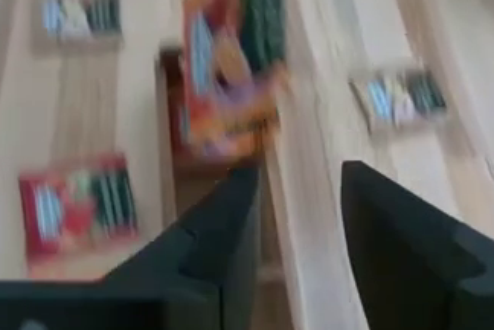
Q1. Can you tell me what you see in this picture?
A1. Several colourful packets lie on or over a pale wood-grain surface, one of them above a narrow brown box-like shape, with two dark gripper jaws in the foreground.

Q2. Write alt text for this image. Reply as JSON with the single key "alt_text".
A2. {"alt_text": "Blurry wrist-camera view of colourful packets on a pale wood-grain surface, with dark gripper jaws at the bottom."}

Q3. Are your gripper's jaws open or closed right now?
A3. Open

Q4. To grab the red packet at 227,64, do I steer left or right?
A4. left

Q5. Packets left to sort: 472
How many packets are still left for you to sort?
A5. 472 packets

Q6. How far ahead of your fingertips is the red packet at 227,64, counting only the way the gripper faces?
A6. 7.9 centimetres

